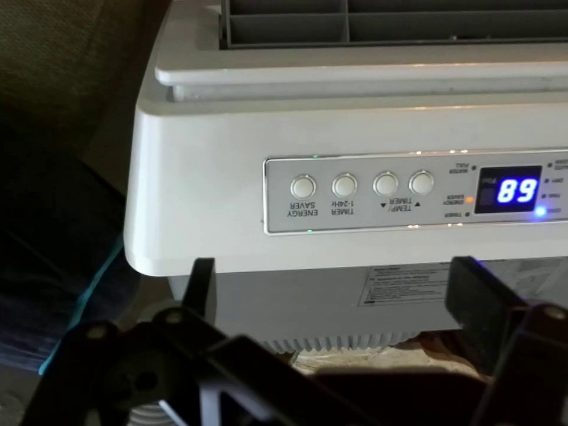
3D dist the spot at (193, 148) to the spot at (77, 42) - 18.1 centimetres
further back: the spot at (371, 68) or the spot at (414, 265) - the spot at (414, 265)
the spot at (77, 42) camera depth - 34.6 centimetres
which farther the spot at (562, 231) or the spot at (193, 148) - the spot at (562, 231)
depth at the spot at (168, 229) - 26.4 centimetres
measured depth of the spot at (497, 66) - 27.1 centimetres
